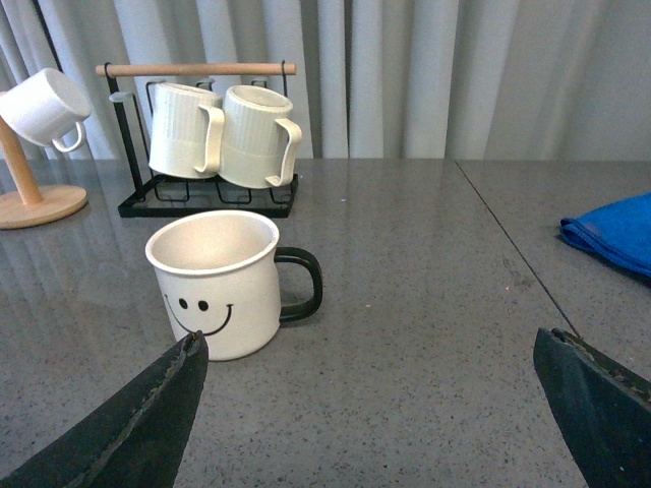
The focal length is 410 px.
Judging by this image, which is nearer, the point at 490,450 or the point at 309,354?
the point at 490,450

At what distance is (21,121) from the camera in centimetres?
47.6

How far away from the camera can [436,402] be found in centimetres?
27.3

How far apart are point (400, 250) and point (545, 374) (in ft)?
1.174

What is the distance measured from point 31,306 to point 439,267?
1.297 feet

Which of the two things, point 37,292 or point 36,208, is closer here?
point 37,292

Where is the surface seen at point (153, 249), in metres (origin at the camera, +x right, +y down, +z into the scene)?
(-0.124, 0.000, 0.289)

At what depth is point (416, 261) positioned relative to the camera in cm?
43.1

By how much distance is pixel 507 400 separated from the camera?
10.78 inches

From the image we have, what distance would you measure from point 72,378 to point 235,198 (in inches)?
12.92

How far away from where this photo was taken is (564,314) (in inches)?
13.81

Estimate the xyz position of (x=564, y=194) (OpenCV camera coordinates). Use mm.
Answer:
(343, -79, 580)

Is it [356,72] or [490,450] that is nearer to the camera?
[490,450]

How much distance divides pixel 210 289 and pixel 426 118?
0.572 m

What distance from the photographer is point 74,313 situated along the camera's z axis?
1.186 ft

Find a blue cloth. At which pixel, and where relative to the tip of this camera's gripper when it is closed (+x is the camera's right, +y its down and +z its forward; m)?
(612, 232), offset (0.301, -0.041, 0.332)

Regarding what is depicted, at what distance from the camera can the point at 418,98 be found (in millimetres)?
700

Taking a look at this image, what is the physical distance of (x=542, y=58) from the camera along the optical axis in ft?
2.233
